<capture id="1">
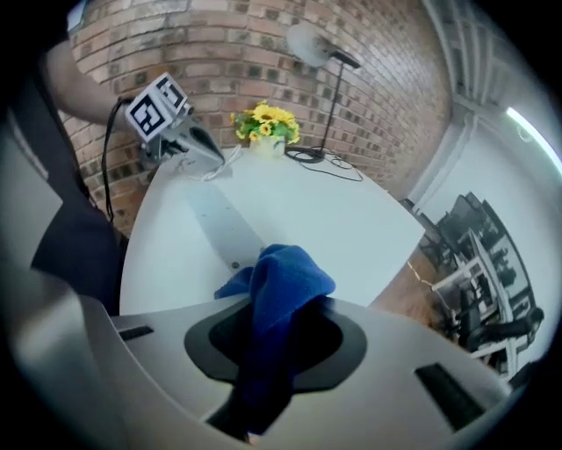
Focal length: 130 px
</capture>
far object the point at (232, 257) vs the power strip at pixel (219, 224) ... power strip at pixel (219, 224)
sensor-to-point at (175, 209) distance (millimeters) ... 214
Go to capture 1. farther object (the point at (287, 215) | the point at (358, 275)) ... point at (287, 215)
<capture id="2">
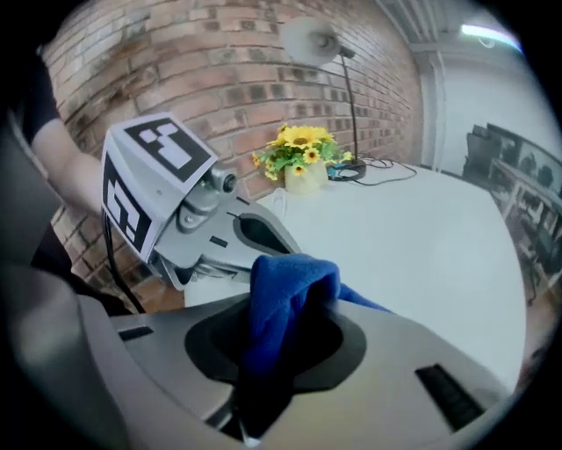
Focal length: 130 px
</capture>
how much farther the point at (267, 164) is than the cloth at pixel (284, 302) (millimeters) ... 302
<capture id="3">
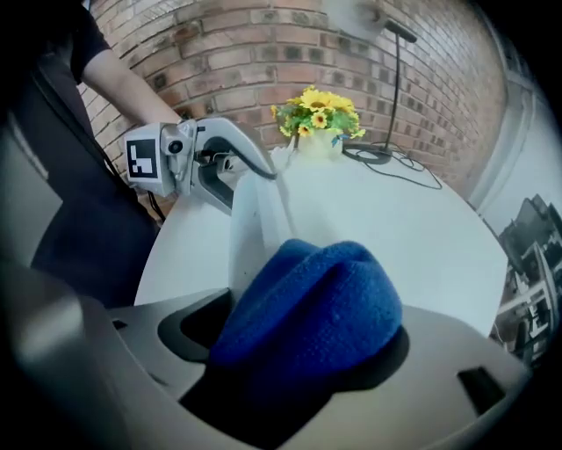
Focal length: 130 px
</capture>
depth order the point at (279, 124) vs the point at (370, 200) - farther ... point at (279, 124)
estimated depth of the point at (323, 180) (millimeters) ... 249
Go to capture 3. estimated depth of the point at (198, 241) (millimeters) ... 166
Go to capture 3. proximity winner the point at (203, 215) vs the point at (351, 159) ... point at (203, 215)
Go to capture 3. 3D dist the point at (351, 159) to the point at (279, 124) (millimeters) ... 237
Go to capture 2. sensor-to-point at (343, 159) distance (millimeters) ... 285
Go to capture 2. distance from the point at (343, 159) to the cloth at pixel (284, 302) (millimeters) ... 335
